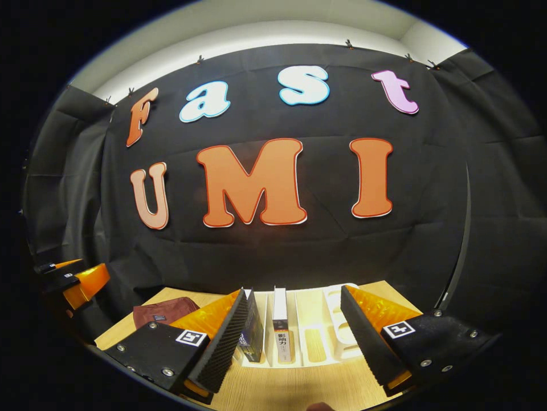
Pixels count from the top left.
Q: How far apart are the spot at pixel 128,190 and the spot at pixel 282,312 in real space, point to point?
A: 30.0 inches
Q: How far apart are the spot at pixel 224,104 and the spot at pixel 388,156 in real space, point to point?
A: 24.4 inches
Q: How far apart are the spot at pixel 226,124 and the spot at pixel 380,125 in real space, point to point?
A: 21.3 inches
Q: Check the photo: how much farther is the spot at pixel 380,125 than the spot at pixel 327,303?
A: 4.6 inches
